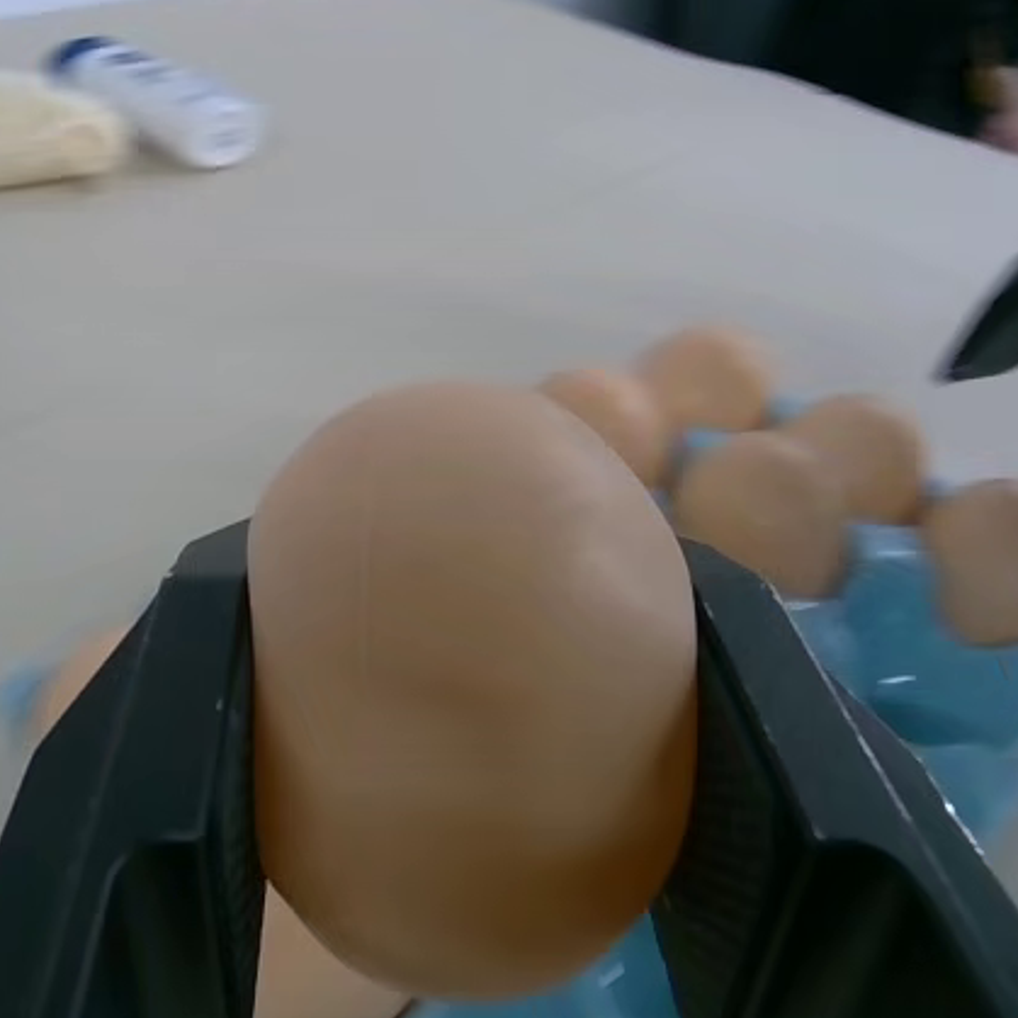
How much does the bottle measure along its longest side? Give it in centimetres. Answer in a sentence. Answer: End to end, the bottle spans about 11.2cm.
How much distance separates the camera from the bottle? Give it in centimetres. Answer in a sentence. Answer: The bottle appears at a camera distance of 43.4cm.
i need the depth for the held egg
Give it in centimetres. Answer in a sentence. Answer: The distance from the camera to the held egg is 6.6cm.
